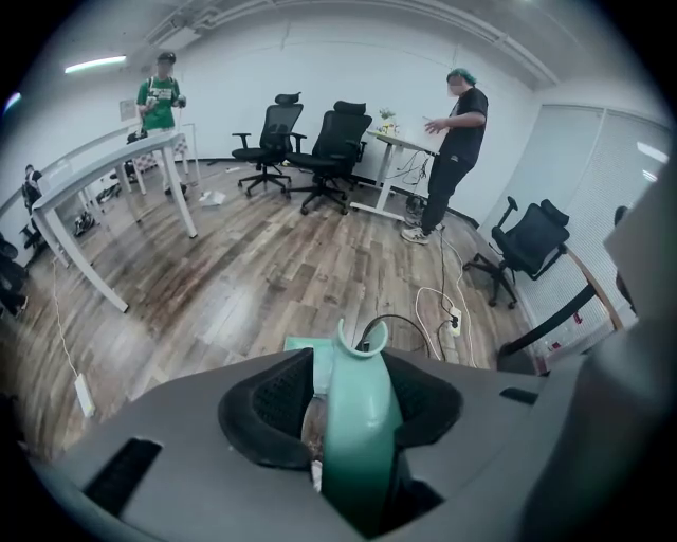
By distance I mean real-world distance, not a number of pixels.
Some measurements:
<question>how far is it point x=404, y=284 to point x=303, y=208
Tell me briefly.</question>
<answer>distance from point x=404, y=284 to point x=303, y=208 is roughly 1013 millimeters</answer>
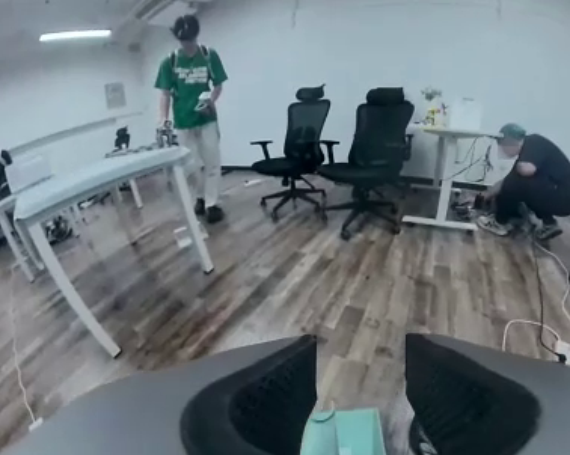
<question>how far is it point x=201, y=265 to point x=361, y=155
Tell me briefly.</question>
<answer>distance from point x=201, y=265 to point x=361, y=155 is roughly 1445 millimeters</answer>
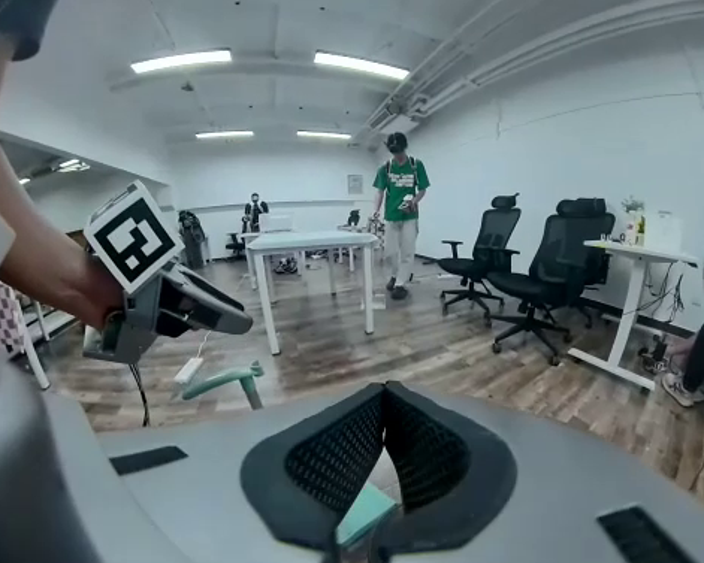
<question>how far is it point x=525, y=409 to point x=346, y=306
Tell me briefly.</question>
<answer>distance from point x=525, y=409 to point x=346, y=306 is roughly 1748 millimeters</answer>
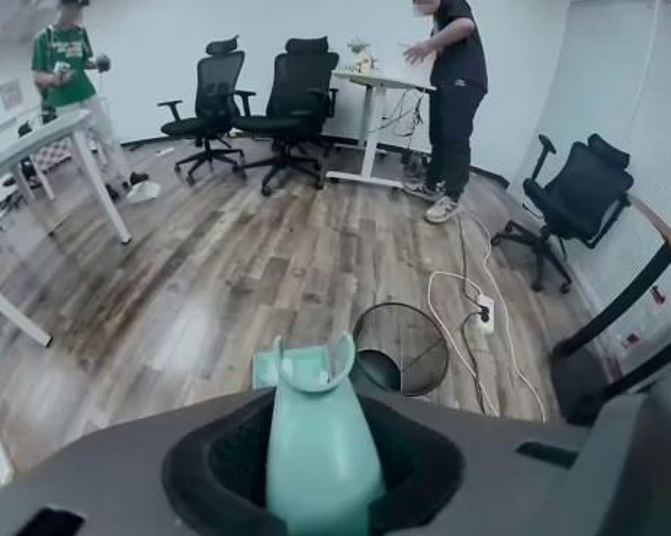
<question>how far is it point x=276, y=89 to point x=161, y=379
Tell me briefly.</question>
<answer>distance from point x=276, y=89 to point x=161, y=379 is roughly 1920 millimeters</answer>
